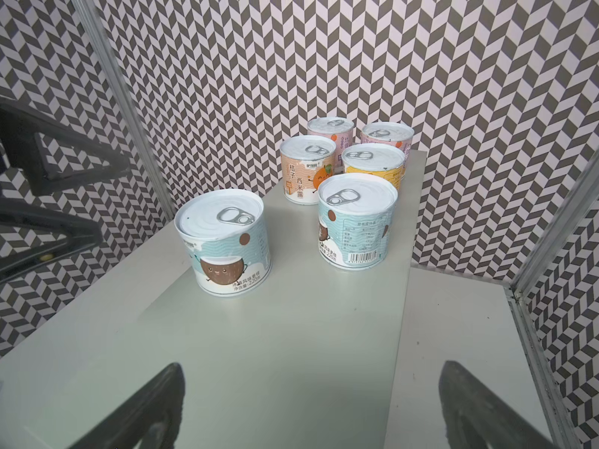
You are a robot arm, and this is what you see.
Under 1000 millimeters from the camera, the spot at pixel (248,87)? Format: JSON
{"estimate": true}
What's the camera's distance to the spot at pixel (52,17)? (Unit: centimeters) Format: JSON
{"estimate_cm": 63.8}
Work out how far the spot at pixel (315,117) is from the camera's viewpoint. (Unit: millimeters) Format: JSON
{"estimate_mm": 629}
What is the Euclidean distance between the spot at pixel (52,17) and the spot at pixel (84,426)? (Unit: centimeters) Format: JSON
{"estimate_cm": 86.8}
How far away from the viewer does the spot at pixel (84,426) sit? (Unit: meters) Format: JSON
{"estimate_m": 0.156}
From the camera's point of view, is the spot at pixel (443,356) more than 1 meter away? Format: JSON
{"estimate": false}
